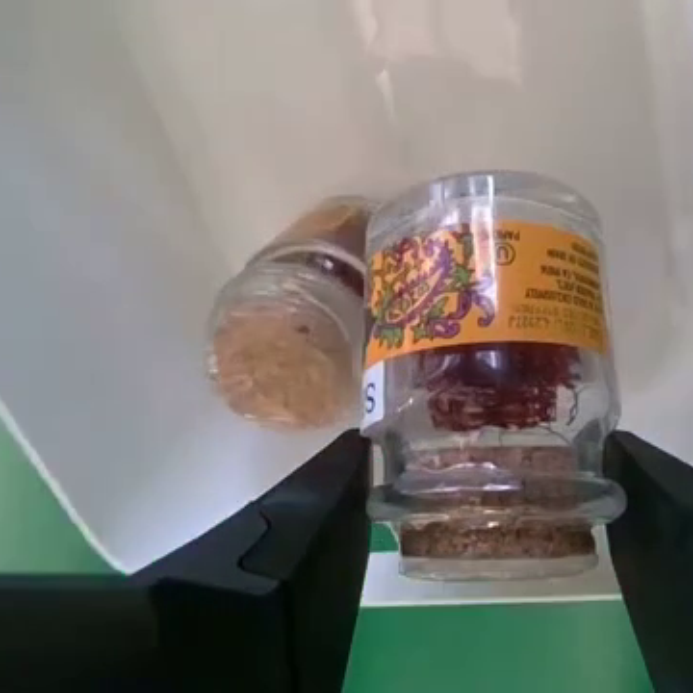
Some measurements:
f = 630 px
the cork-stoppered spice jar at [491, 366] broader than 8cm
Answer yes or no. no
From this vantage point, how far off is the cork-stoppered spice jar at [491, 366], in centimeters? 8.7cm
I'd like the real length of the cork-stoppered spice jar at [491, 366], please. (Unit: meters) 0.060m
